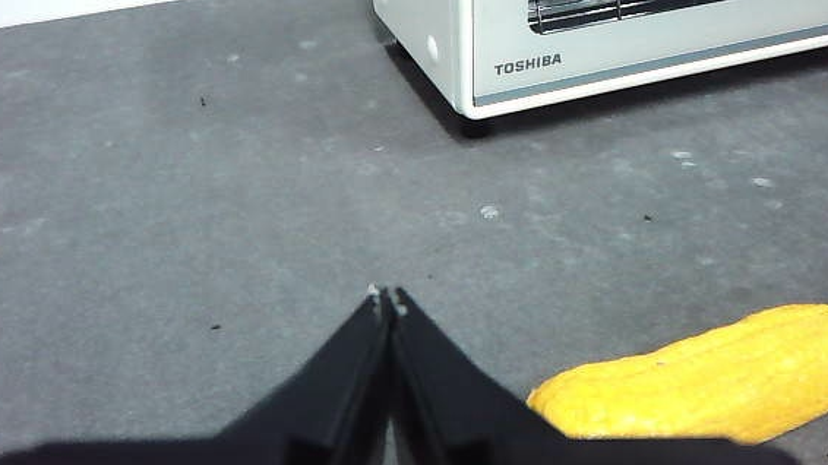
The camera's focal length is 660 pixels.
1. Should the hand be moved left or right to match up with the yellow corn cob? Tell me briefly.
It's right for the yellow corn cob.
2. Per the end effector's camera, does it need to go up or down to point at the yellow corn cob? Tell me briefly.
Go down to aim at the yellow corn cob.
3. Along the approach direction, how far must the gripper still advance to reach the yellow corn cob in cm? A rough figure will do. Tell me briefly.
The yellow corn cob is 6 centimetres ahead.
